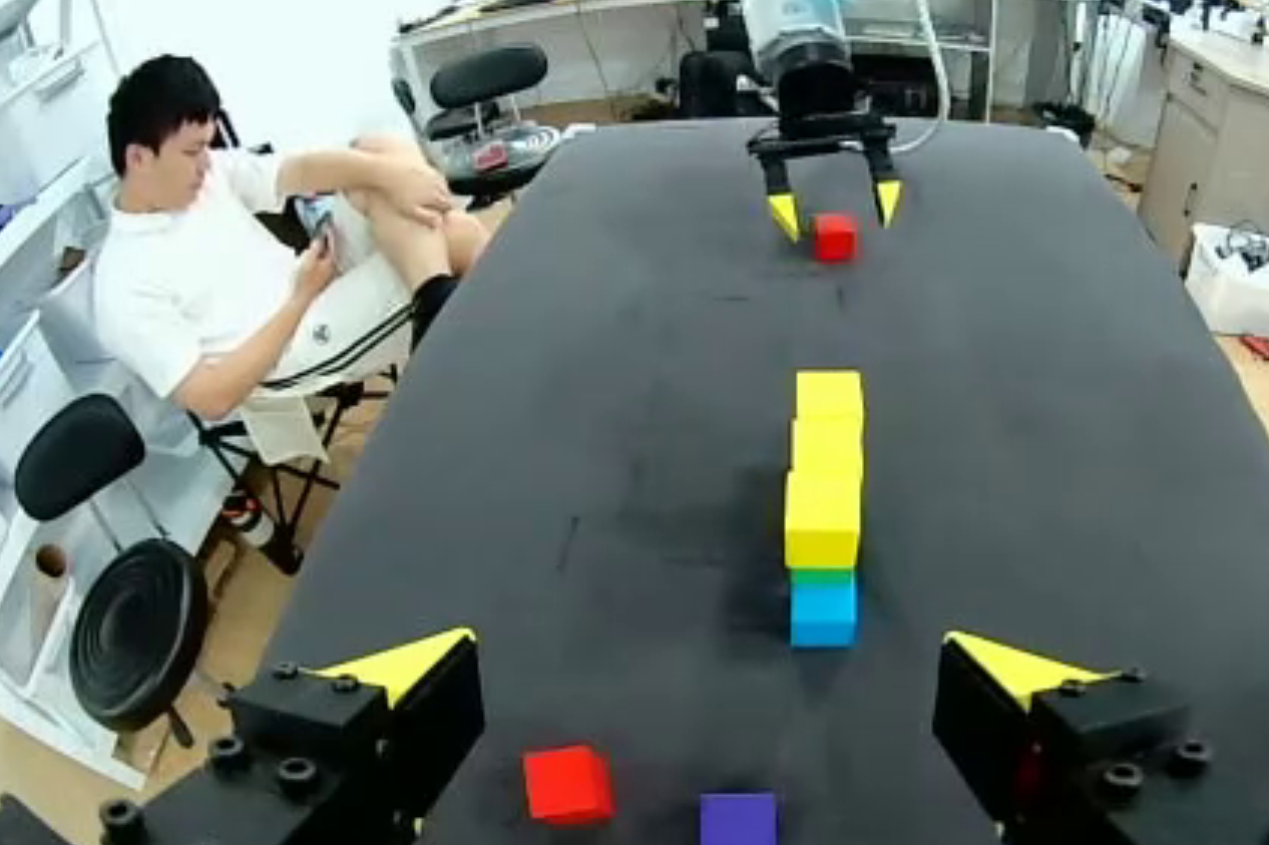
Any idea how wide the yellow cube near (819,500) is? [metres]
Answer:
0.030 metres
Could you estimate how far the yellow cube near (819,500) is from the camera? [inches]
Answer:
10.0 inches
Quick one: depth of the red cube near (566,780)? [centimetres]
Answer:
23.5 centimetres
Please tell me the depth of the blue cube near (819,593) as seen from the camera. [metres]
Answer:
0.284 metres
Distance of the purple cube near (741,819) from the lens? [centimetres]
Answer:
21.8 centimetres
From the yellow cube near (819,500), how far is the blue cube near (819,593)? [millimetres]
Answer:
58 millimetres
